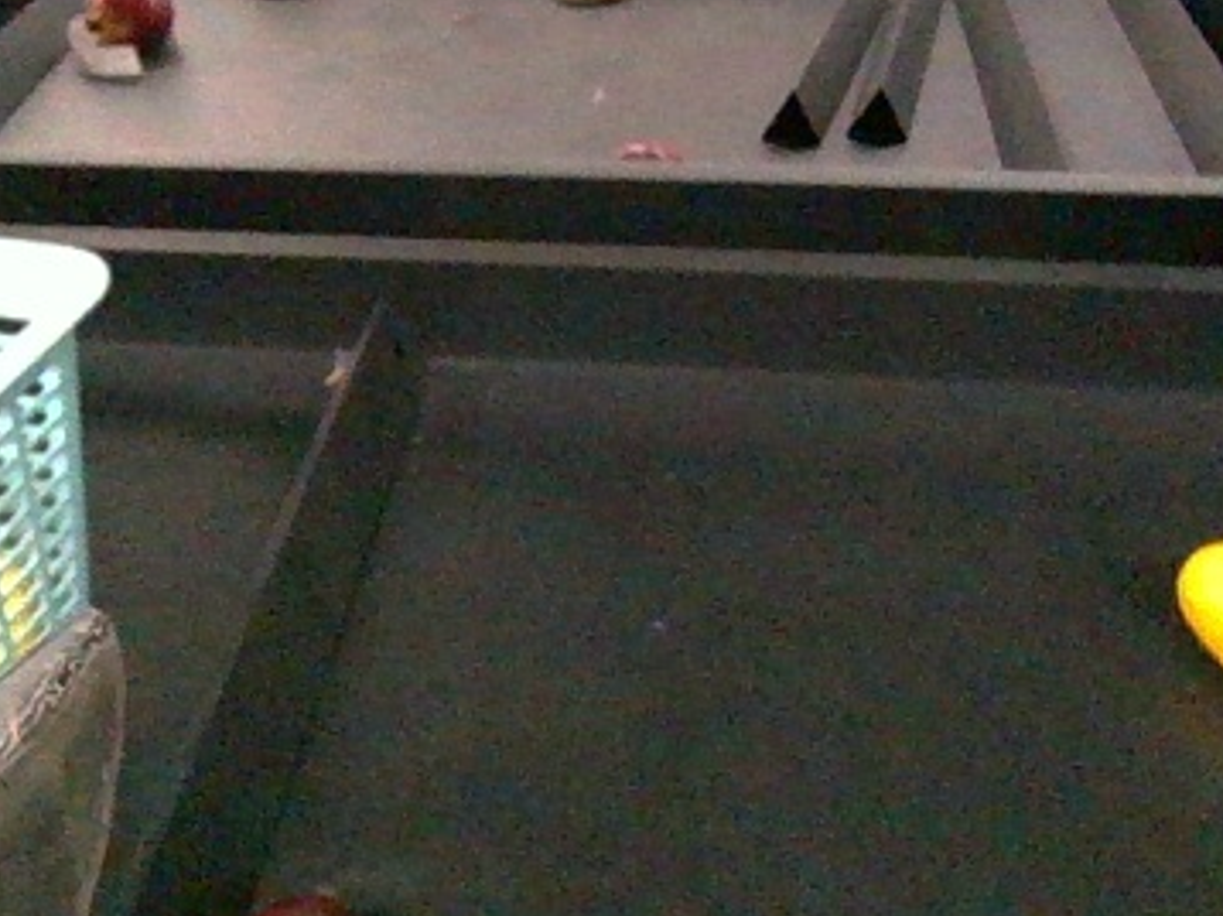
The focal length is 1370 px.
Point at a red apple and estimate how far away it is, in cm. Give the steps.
Location: (131, 8)
Opposite edges: (87, 11), (172, 11)
Size in the image = 172 - 87 = 85 px
Actual size ≈ 7.7 cm
Depth = focal length × actual size / size in the image = 1370 × 7.7 / 85 = 124.1 cm
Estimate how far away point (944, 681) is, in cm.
62.5
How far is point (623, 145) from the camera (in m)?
1.093
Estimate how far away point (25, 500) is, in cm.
53.5
